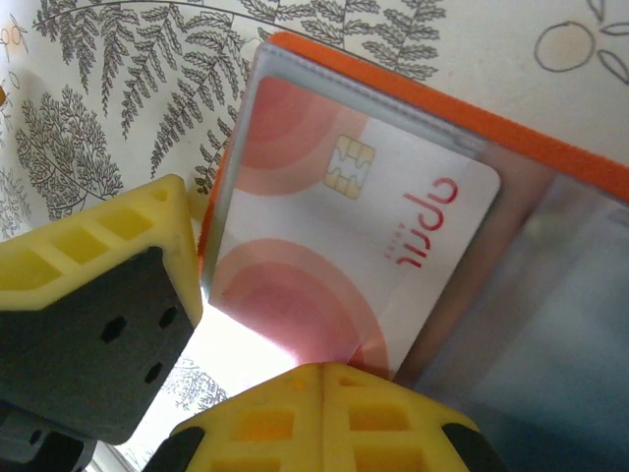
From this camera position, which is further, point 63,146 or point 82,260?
point 63,146

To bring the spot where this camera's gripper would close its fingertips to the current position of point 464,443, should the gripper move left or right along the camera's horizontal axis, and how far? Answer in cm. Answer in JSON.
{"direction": "right", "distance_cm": 2.1}

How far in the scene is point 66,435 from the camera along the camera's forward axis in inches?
3.42

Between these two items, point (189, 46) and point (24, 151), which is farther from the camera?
point (24, 151)

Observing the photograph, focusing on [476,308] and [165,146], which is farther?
[165,146]

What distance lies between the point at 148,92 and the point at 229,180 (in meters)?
0.046

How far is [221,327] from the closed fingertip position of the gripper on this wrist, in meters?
0.041

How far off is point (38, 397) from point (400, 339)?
7.0cm

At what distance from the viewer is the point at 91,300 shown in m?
0.069

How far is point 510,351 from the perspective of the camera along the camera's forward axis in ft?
0.249

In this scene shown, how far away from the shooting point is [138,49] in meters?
0.118

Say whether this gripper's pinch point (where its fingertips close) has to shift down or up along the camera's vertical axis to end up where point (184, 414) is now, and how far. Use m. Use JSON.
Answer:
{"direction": "down", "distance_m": 0.031}

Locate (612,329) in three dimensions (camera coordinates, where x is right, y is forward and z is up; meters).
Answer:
(0.052, 0.067, -0.017)

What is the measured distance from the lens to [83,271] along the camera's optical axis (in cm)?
7.3

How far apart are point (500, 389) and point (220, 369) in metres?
0.085

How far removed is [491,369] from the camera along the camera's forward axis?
0.078 m

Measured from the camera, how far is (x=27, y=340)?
60 mm

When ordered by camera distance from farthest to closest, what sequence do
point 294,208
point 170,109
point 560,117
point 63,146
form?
point 63,146 → point 170,109 → point 294,208 → point 560,117

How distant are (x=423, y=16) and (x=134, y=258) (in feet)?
0.249

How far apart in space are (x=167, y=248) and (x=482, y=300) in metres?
0.067

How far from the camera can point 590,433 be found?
0.236 ft

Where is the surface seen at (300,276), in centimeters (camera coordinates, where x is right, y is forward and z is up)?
(-0.4, 9.6, -1.0)

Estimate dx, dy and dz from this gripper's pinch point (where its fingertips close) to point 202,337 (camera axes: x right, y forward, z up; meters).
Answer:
(-0.039, 0.034, 0.002)

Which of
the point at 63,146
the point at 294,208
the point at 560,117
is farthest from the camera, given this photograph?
the point at 63,146

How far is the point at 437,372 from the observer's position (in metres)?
0.084

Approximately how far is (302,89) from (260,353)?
7.3cm

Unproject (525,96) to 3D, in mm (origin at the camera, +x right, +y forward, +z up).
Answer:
(37, 68, 25)
